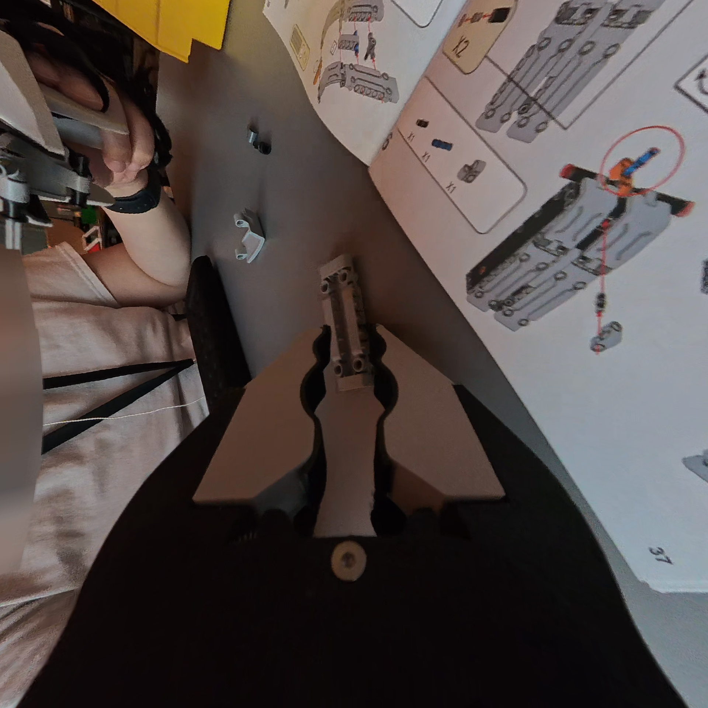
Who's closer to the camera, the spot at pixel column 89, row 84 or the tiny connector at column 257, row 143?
the spot at pixel column 89, row 84
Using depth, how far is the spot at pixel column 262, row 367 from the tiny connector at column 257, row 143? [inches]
7.0 inches
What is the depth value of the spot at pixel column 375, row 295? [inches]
6.0 inches
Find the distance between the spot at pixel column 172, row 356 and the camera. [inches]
15.4 inches
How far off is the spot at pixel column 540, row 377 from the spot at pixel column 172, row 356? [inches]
16.6 inches
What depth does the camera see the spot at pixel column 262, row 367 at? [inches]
10.5 inches
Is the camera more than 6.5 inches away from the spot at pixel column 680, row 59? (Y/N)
N
